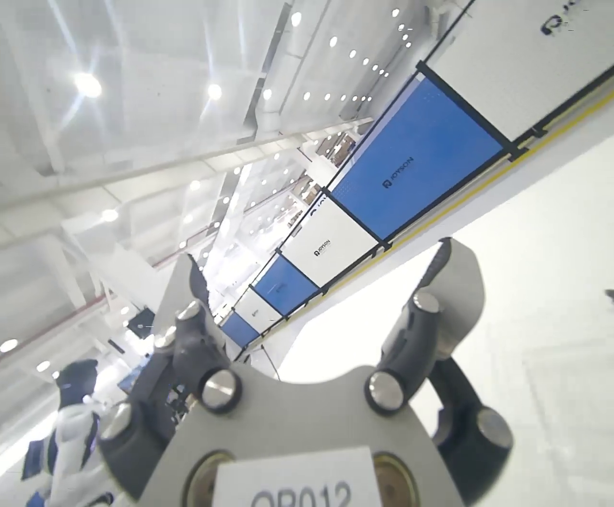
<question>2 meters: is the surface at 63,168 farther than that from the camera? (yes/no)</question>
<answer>Yes.</answer>
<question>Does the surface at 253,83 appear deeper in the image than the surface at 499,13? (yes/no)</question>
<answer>Yes.</answer>
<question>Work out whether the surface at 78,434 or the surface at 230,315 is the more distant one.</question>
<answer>The surface at 230,315.</answer>
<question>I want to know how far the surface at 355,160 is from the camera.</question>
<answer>2.34 meters.</answer>
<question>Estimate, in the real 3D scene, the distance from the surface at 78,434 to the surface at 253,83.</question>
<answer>8.14 meters.</answer>
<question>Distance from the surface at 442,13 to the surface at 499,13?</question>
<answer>8.19 meters.</answer>
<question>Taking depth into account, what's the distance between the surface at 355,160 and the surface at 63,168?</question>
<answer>6.53 meters.</answer>
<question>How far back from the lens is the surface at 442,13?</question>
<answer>6.56 meters.</answer>
